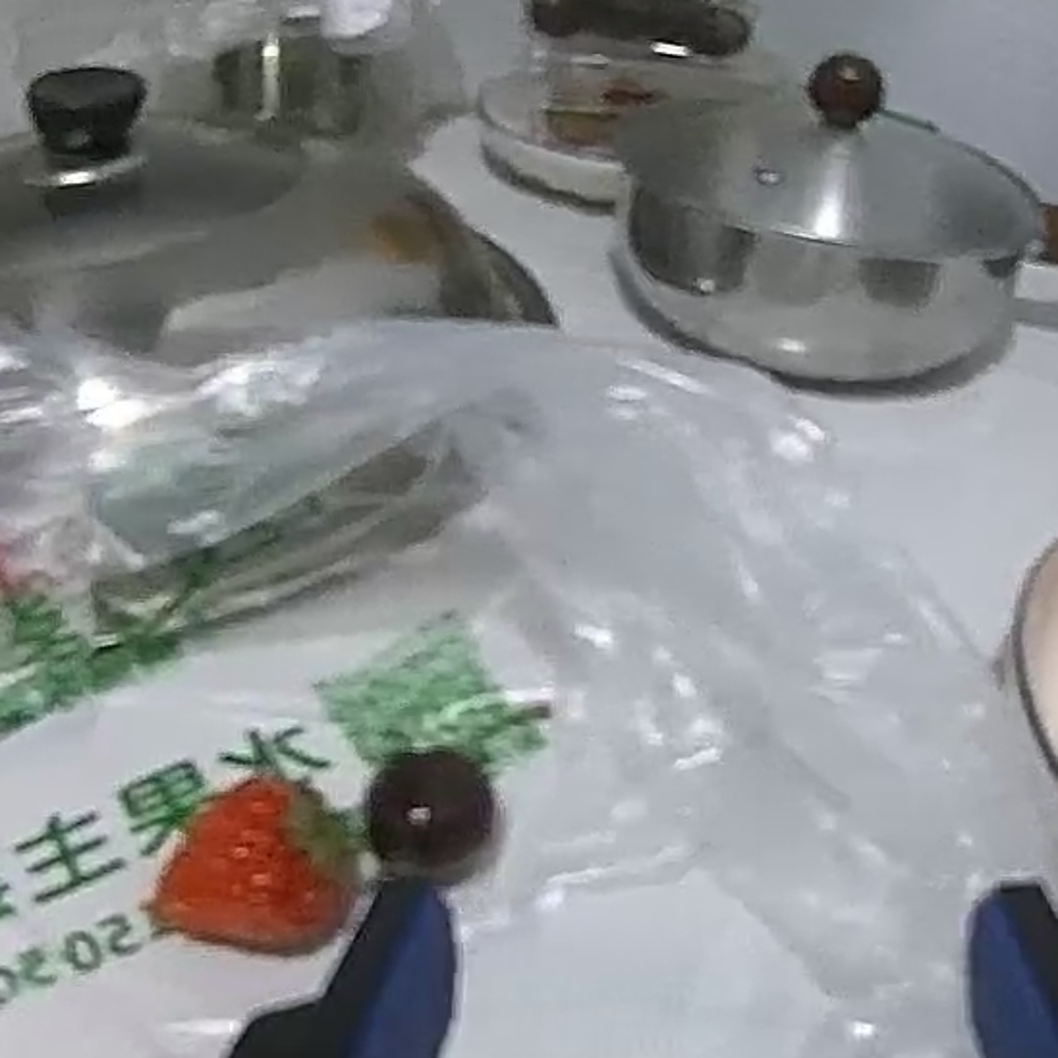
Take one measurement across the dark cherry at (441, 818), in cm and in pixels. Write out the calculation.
Real size ≈ 2.7 cm
Edge pixels: (365, 818), (499, 818)
Apparent size = 499 - 365 = 134 px
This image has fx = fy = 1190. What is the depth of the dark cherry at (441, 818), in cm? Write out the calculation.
Depth = focal length × real size / apparent size = 1190 × 2.7 / 134 = 24.0 cm
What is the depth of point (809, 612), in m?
0.22
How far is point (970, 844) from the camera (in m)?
0.21
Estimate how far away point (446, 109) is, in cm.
60.5
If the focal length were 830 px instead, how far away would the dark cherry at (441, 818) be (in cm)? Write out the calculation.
Depth = focal length × real size / apparent size = 830 × 2.7 / 134 = 16.7 cm
